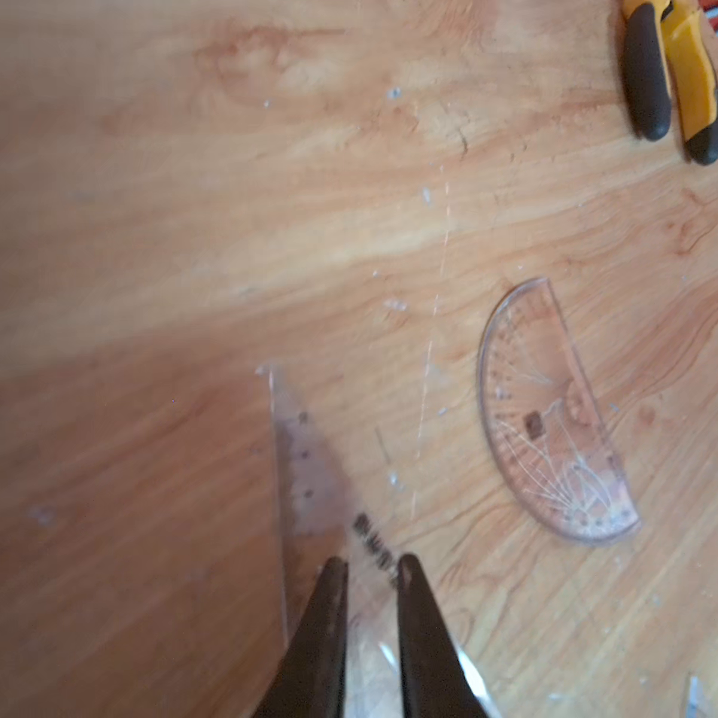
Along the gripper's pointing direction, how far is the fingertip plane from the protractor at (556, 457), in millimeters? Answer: About 54 mm.
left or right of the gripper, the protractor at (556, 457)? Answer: Right.
